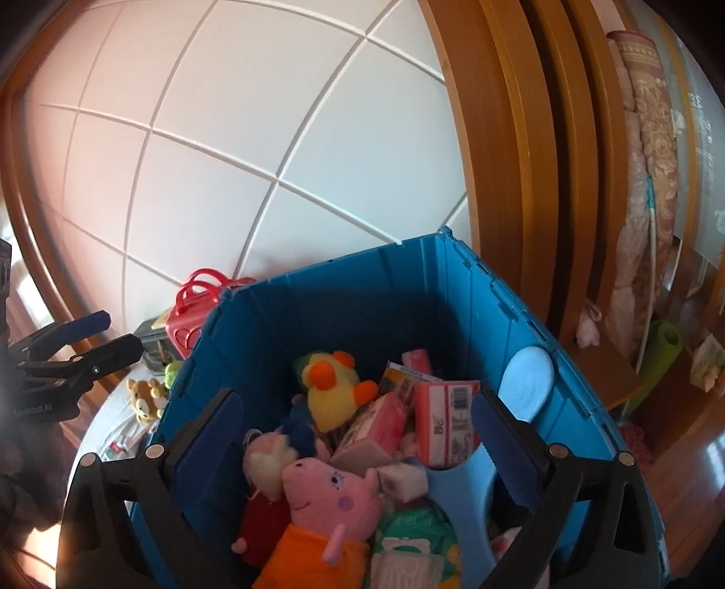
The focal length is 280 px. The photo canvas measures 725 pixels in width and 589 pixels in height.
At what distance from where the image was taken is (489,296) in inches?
11.49

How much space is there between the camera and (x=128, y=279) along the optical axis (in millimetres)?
736

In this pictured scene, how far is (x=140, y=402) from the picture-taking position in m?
0.585

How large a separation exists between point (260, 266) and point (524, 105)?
0.756 m

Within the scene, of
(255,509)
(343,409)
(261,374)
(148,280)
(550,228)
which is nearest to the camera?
(255,509)

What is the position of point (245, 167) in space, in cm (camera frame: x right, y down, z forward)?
(-27.4, -34.7, 58.1)

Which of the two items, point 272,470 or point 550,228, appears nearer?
point 272,470

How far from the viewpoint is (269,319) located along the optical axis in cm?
50.5

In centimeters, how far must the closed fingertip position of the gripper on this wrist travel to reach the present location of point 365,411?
29.4

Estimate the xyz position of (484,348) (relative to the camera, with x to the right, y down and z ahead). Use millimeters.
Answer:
(160, 49, 327)

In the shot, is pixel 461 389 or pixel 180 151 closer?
pixel 461 389

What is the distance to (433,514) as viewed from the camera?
0.220 metres

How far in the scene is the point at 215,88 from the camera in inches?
17.76

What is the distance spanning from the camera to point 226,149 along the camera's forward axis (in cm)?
54.9

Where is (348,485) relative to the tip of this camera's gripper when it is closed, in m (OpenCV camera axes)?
(-0.010, 0.140, 0.111)

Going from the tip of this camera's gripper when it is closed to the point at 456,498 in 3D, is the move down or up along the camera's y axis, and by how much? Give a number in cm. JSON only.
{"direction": "down", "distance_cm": 14.6}

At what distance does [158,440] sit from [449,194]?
73.8cm

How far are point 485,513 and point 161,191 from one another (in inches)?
36.45

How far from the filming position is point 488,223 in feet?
1.822

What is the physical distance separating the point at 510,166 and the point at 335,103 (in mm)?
410

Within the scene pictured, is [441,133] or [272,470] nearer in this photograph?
[272,470]

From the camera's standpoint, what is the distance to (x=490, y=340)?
0.302 m

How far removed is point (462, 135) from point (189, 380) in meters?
0.636

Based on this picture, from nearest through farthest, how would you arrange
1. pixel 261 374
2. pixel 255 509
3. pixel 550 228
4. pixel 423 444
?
pixel 255 509 → pixel 423 444 → pixel 261 374 → pixel 550 228

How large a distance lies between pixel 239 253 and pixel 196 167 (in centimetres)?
27.2

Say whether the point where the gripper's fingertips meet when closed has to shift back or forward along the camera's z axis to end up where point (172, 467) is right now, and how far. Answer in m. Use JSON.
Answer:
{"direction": "back", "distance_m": 0.070}

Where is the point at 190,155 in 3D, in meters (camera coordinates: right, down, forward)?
(-0.430, -0.397, 0.545)
